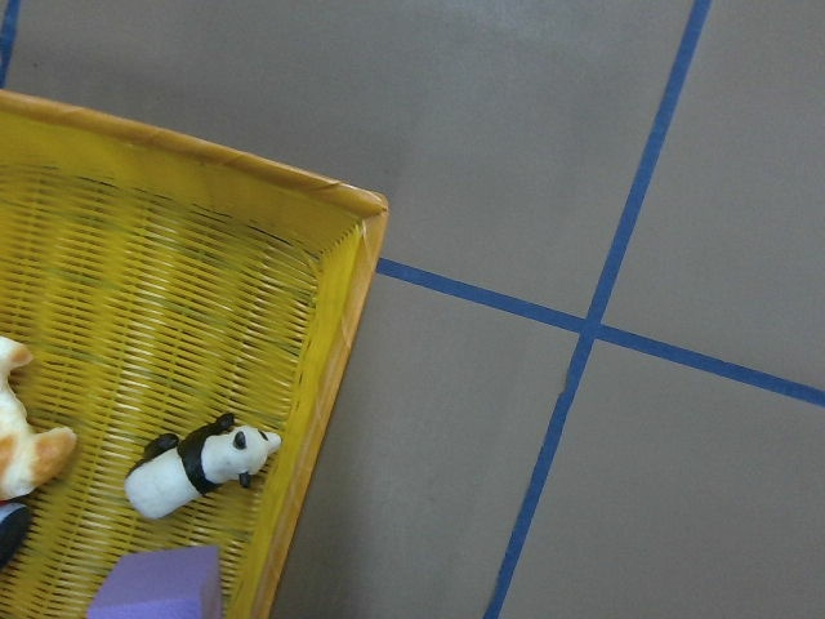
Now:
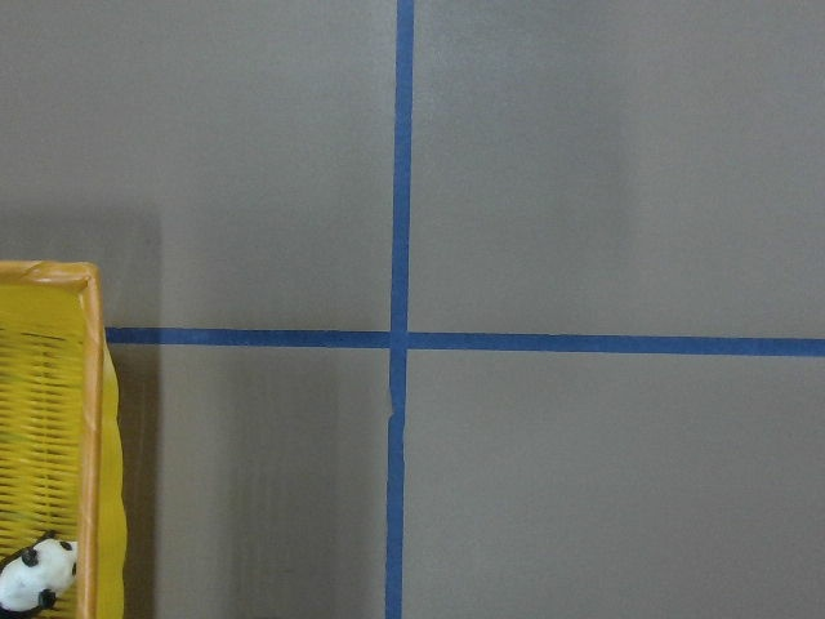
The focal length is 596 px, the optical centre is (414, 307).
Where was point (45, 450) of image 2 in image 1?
[242, 340]
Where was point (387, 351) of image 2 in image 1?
[577, 336]
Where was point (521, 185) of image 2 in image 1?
[742, 222]
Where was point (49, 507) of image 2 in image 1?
[230, 391]
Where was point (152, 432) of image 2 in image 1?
hidden
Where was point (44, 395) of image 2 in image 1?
[256, 290]
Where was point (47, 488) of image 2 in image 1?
[233, 374]
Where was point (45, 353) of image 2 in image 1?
[267, 252]
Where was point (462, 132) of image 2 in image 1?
[706, 158]
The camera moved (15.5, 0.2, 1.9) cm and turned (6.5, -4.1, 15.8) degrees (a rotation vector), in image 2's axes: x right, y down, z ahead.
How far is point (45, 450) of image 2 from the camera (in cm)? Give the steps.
Match in image 1: (242, 340)
Lens distortion: small
Without the rotation = (242, 340) rotated by (-6.5, 4.1, -15.8) degrees = (309, 447)
Parallax in x = 309 - 45 = 264 px
Pixels from centre = 309 - 414 = -105 px
Depth = (focal length * move right - pixels from centre * move ahead) / parallax = (596 * 15.5 - (-105) * 1.9) / 264 = (9238 - (-199.5)) / 264 = 9437.5 / 264 = 35.7 cm
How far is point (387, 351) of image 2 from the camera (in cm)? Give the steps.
Match in image 1: (577, 336)
Lens distortion: small
Without the rotation = (577, 336) rotated by (-6.5, 4.1, -15.8) degrees = (636, 352)
Parallax in x = 636 - 387 = 249 px
Pixels from centre = 636 - 414 = 222 px
Depth = (focal length * move right - pixels from centre * move ahead) / parallax = (596 * 15.5 - 222 * 1.9) / 249 = (9238 - 421.8) / 249 = 8816.2 / 249 = 35.4 cm
